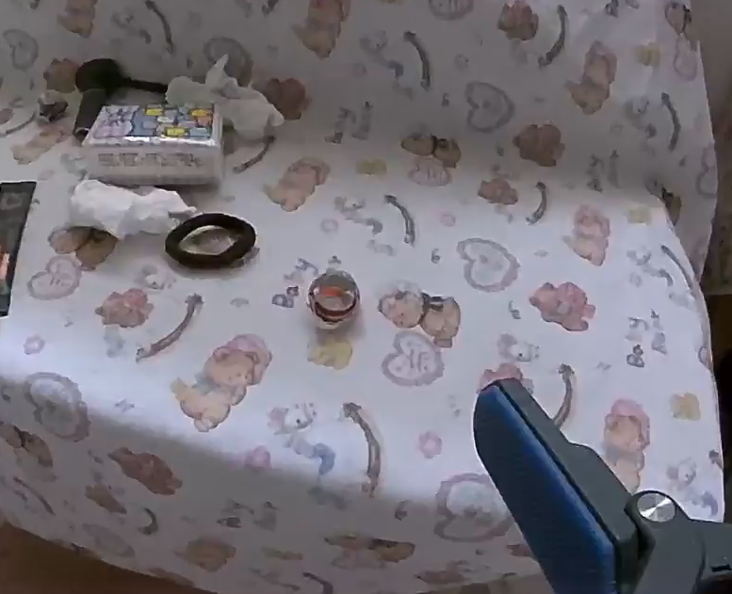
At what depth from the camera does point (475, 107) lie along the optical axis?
341 mm

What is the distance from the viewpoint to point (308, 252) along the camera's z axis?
0.28 meters

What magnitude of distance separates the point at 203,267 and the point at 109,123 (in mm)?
103

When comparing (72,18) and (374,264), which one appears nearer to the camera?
(374,264)

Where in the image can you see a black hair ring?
(211,237)

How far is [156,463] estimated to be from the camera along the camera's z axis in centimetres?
21.5

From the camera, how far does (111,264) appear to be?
258 mm

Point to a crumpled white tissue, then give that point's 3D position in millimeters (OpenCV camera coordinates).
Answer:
(122, 211), at (-117, -40, 260)

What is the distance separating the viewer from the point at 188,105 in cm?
30.8

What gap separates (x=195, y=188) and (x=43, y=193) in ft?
0.29

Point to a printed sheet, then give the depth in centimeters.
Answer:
(330, 5), 30.5 centimeters

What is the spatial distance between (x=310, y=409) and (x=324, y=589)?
0.13 m

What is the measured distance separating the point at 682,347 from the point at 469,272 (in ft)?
0.40

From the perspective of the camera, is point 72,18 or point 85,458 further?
point 72,18

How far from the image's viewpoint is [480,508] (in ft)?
0.67

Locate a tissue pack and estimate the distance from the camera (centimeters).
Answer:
(153,141), 27.5 centimeters

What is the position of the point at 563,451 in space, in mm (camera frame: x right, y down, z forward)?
(34, 26, 92)

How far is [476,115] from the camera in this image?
34.5cm

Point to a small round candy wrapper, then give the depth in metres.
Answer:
(334, 297), 0.248 metres

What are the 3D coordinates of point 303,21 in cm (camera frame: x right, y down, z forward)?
(-3.2, -16.3, 31.5)

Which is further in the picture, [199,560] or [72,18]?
[72,18]

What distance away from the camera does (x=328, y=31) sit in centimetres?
31.8
